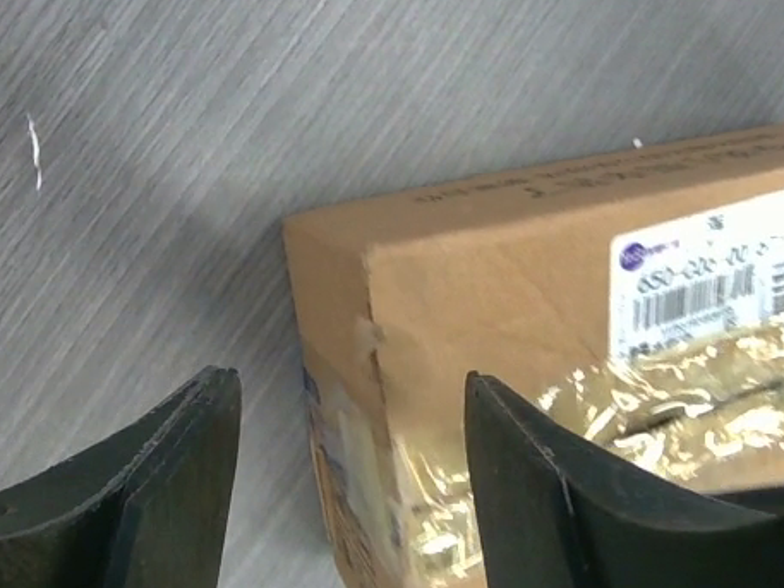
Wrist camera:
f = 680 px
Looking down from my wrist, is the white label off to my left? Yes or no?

no

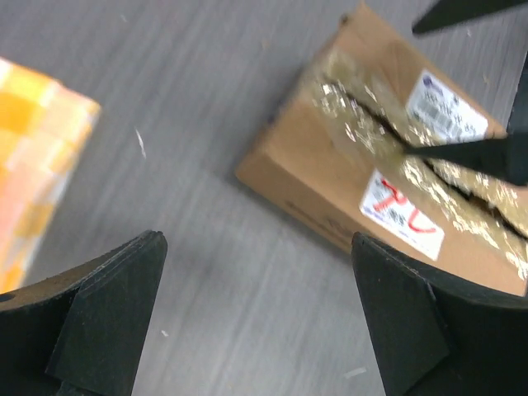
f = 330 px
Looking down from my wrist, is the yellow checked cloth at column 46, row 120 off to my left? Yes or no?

yes

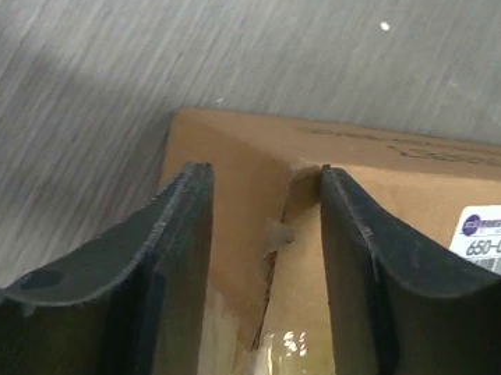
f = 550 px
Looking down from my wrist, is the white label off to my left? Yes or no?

no

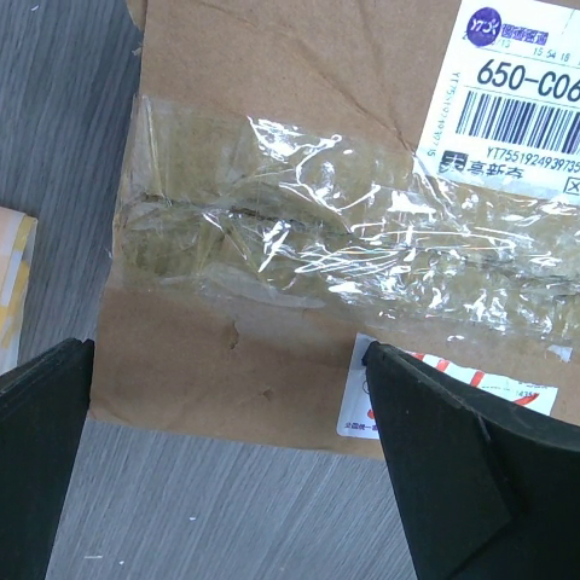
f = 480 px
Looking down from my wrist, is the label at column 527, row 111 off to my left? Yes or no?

no

